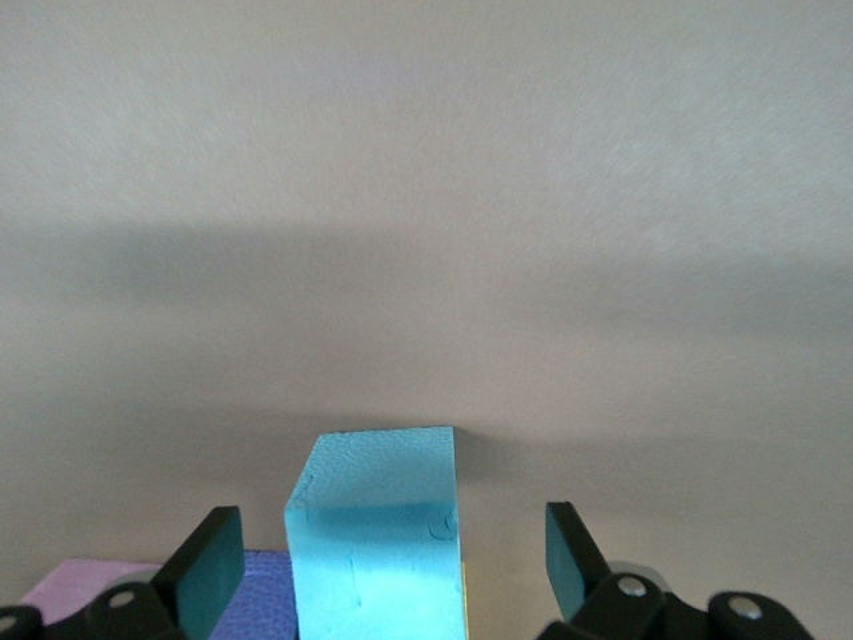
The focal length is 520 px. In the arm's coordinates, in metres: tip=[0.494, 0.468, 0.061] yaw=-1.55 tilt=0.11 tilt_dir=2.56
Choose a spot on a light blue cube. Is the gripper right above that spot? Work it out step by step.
Light blue cube: pixel (380, 535)
Going straight down, the gripper lands at: (399, 490)
Gap right in the image ≈ -0.006 m
Gap up in the image ≈ -0.012 m
Image right, in the arm's axes = (cos(yaw), sin(yaw)) = (cos(-1.55), sin(-1.55)) = (0.021, -1.000)
Image up, in the arm's axes = (-sin(yaw), cos(yaw)) = (1.000, 0.021)
Move = gap right × image right + gap up × image up = -0.006 × (0.021, -1.000) + (-0.012) × (1.000, 0.021) = (-0.012, 0.006) m
Goal = tip + move = (0.494, 0.468) + (-0.012, 0.006) = (0.482, 0.474) m
Distance to move = √((-0.012)² + 0.006²) = 0.013 m
Lined up (within 0.02 m)? 0.013 < 0.02, so yes
